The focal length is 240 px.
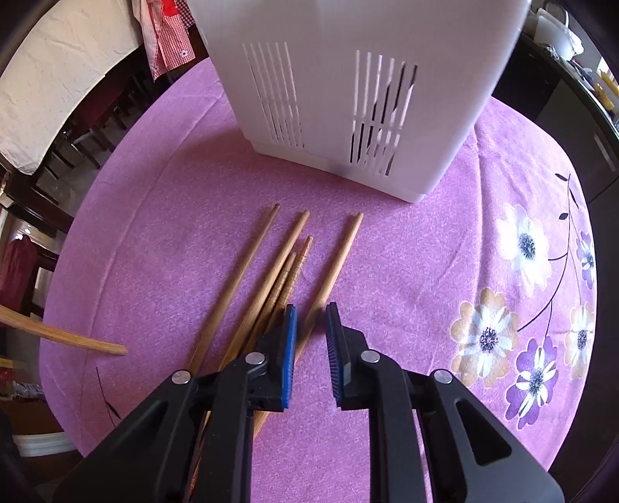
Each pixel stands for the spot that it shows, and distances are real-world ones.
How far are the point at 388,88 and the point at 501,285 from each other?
0.142 meters

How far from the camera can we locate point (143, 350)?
0.129 m

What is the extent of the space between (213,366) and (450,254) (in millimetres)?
162

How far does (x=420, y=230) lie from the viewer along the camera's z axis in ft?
0.459

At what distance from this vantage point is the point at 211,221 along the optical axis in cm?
15.5

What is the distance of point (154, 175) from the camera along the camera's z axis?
0.177 meters

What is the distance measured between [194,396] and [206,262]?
9.6 cm

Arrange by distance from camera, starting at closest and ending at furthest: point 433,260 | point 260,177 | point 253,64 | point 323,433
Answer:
point 253,64
point 323,433
point 433,260
point 260,177

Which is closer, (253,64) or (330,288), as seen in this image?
(253,64)

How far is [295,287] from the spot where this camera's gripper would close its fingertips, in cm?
2.1

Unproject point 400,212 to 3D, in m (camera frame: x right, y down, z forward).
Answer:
(0.060, -0.028, 0.145)

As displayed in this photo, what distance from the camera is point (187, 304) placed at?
0.138 m

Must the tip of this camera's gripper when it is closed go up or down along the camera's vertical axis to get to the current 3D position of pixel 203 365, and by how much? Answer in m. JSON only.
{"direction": "down", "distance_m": 0.030}

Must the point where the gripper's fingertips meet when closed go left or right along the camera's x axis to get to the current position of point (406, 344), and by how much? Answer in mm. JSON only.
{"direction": "right", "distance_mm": 55}

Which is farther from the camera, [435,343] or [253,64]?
[435,343]

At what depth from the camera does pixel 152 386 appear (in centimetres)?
12.1

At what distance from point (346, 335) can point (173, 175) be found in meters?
0.184

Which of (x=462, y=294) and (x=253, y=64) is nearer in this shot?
(x=253, y=64)

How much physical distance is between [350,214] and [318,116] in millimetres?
64

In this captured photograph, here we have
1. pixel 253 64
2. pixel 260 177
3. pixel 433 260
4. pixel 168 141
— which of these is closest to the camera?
pixel 253 64

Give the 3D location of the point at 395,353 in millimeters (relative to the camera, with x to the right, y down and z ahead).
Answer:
(49, 55, 119)

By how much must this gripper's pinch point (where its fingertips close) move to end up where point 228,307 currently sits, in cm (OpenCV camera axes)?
(-4.8, -0.5, 0.6)

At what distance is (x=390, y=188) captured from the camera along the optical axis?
0.139 meters

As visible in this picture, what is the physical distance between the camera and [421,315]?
12.4 centimetres

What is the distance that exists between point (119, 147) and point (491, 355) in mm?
419

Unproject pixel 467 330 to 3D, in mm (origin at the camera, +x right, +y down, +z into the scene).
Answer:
(98, 46, 117)

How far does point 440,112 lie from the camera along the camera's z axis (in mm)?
72
